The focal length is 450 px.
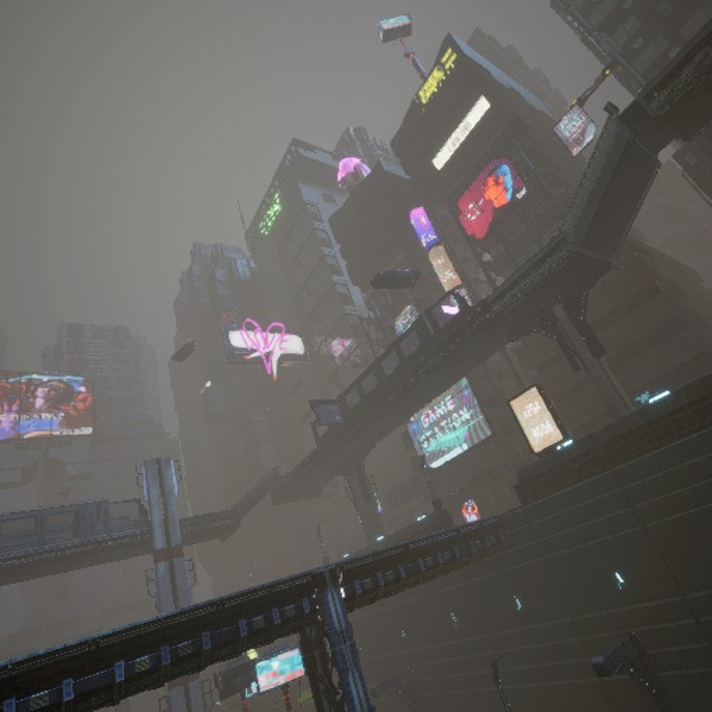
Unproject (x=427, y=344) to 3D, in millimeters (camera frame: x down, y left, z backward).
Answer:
(-854, -5409, -33210)

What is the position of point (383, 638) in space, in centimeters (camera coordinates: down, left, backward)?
(2277, -222, -3516)

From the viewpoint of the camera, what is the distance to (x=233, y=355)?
68.1 m

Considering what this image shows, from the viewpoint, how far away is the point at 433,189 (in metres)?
49.6

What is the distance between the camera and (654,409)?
2104 cm

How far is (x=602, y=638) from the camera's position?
21635mm

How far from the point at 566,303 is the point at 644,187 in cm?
778

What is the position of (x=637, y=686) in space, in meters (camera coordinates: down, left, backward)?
(15.78, -13.44, -20.26)

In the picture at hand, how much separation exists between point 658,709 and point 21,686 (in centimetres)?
2555

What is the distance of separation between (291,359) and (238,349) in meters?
8.72

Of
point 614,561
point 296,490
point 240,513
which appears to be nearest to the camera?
point 614,561

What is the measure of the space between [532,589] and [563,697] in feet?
17.5

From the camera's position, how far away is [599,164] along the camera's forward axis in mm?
24244

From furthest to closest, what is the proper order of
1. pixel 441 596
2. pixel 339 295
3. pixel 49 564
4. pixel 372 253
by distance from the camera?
pixel 339 295 > pixel 372 253 > pixel 49 564 > pixel 441 596

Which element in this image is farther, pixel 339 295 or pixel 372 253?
pixel 339 295

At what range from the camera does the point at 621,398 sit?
83.4 feet

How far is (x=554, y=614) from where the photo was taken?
23903mm

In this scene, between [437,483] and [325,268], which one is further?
[325,268]

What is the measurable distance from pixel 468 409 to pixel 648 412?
21.3 meters

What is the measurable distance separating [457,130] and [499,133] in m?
5.01

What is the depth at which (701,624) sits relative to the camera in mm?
18457

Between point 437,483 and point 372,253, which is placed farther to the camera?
point 372,253

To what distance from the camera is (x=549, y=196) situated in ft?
115
